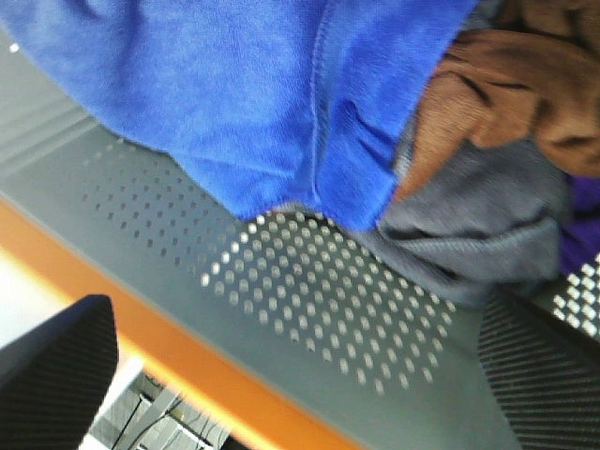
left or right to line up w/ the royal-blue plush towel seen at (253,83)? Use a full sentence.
From the hand's current position, the royal-blue plush towel seen at (253,83) is to the left.
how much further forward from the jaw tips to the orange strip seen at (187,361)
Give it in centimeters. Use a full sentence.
In the pointing direction, the distance still to close between the jaws and the orange strip seen at (187,361) is 9.3 centimeters.
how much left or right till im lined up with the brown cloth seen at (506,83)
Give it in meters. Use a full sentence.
The sideways correction needed to align the end effector with the brown cloth seen at (506,83) is 0.104 meters right.
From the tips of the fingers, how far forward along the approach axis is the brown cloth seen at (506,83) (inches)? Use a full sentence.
The brown cloth seen at (506,83) lies ahead of the gripper tips, along the gripper axis, by 5.1 inches.
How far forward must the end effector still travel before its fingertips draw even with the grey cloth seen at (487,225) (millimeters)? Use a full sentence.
The gripper's remaining advance to be level with the grey cloth seen at (487,225) is 118 millimeters.
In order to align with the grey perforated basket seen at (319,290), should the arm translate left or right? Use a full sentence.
To center on the grey perforated basket seen at (319,290), the arm must translate right.
